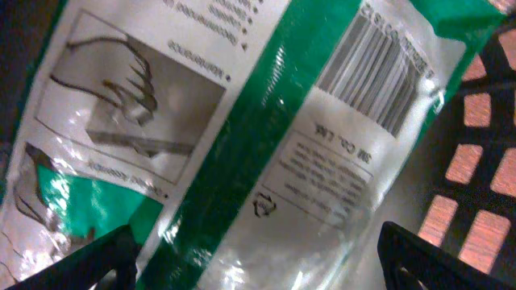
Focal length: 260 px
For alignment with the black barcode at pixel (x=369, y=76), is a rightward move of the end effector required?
yep
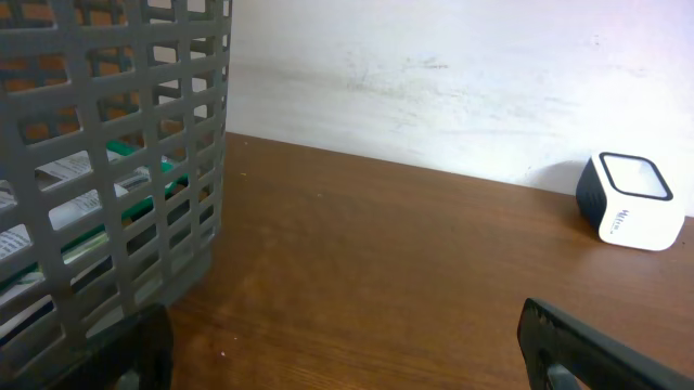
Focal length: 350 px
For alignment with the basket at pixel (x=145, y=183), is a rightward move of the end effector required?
nope
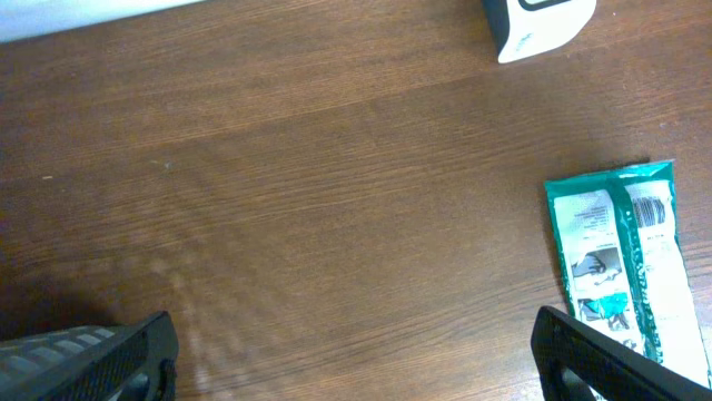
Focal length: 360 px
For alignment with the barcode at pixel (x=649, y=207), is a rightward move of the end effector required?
yep
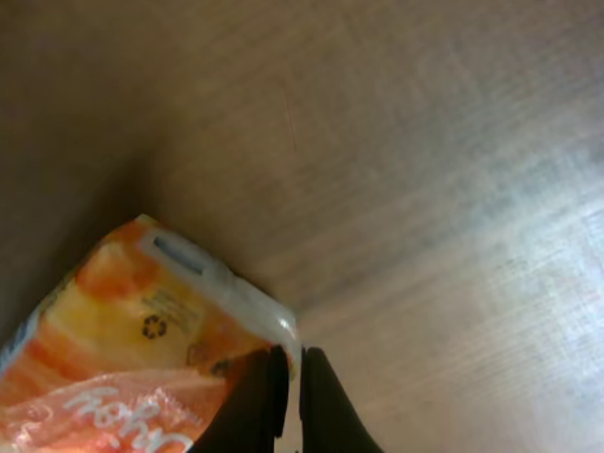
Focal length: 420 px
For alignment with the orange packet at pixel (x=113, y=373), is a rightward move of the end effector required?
nope
